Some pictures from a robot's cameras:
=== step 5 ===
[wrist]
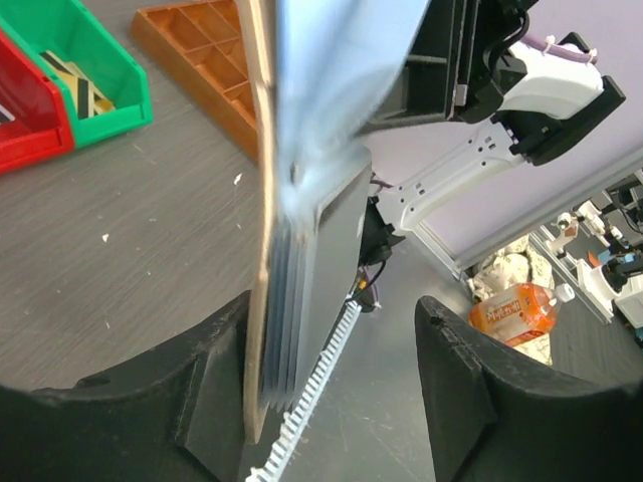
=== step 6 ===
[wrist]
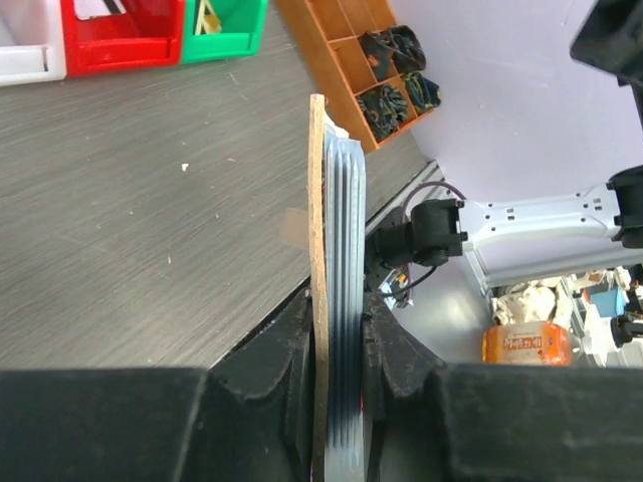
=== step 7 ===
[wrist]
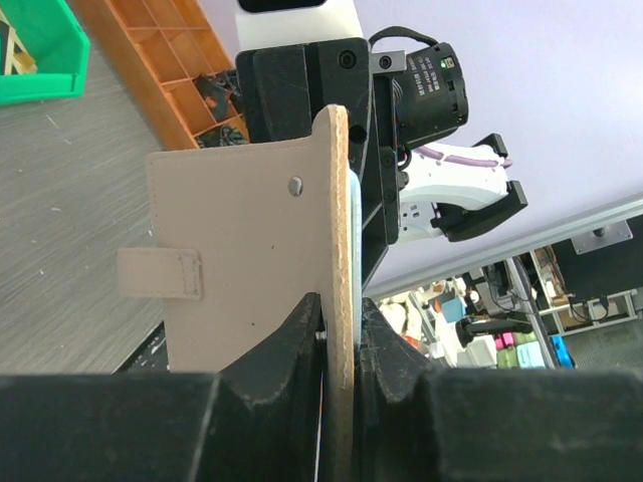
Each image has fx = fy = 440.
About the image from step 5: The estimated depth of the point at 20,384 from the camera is 39.2 centimetres.
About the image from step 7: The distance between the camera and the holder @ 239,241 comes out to 16.3 centimetres.
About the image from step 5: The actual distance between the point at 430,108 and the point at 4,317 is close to 42.8 centimetres.
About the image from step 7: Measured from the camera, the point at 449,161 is 42.3 centimetres away.
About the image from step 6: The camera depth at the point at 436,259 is 59.9 centimetres.
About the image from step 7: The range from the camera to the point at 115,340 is 49.1 centimetres.
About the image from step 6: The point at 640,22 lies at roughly 19.6 centimetres from the camera.
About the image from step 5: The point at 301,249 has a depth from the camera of 10.4 centimetres.
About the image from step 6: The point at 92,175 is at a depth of 40.6 centimetres.
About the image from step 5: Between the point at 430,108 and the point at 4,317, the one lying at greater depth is the point at 4,317.
